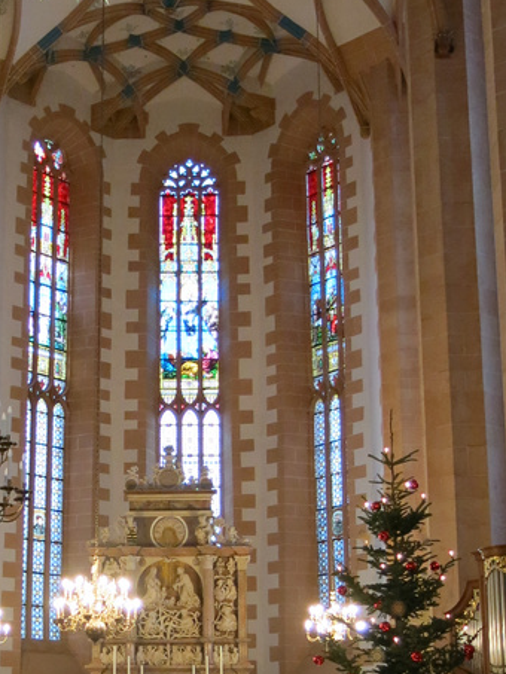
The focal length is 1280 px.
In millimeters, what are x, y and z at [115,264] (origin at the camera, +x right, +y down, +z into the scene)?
(-2652, -1397, 24670)

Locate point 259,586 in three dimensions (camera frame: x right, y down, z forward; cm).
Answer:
(12, 446, 2274)

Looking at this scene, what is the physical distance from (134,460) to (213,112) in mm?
7141

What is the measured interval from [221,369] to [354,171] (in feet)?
14.6

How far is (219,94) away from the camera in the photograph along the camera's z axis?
25.2 meters

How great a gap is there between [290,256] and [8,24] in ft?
22.2

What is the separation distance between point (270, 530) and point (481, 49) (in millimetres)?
9949

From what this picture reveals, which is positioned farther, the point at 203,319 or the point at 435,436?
the point at 203,319

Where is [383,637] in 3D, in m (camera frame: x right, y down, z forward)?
(1.08, 2.50, 10.69)

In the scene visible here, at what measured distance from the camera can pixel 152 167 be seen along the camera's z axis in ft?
83.2

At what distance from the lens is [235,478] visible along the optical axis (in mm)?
23686

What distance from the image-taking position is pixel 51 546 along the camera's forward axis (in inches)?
886

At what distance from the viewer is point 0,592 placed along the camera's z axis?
68.2ft

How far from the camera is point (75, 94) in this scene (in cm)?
2472

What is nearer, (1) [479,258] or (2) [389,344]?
(1) [479,258]

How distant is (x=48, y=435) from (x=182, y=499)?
3.26m

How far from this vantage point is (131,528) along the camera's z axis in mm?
21079

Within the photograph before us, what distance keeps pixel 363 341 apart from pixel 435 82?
7.03 metres

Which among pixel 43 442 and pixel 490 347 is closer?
pixel 490 347

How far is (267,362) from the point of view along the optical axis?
951 inches

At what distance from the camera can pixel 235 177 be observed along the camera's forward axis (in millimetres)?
25338
